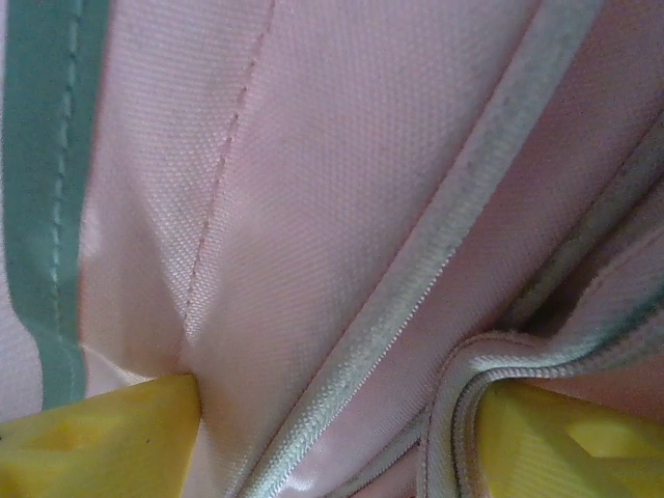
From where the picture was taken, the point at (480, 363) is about 76 mm away.
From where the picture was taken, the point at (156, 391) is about 80 mm away.
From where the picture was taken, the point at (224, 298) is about 83 mm away.
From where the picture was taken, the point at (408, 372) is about 89 mm away.
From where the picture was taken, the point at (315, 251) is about 71 mm away.
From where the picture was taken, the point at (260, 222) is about 75 mm away.
